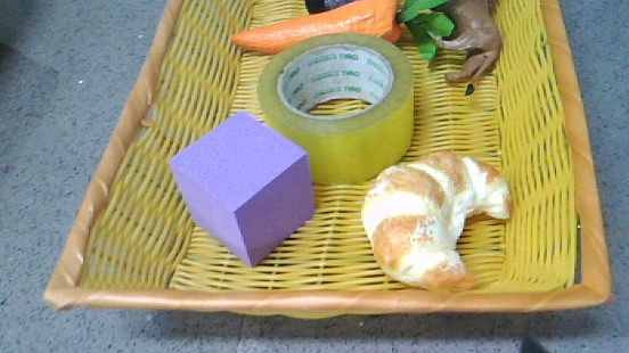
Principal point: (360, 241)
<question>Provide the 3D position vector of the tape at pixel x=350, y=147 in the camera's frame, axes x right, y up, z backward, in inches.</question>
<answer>(-0.3, 2.5, -14.5)</answer>
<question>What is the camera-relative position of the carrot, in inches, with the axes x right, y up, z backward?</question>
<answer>(0.3, 7.2, -17.8)</answer>
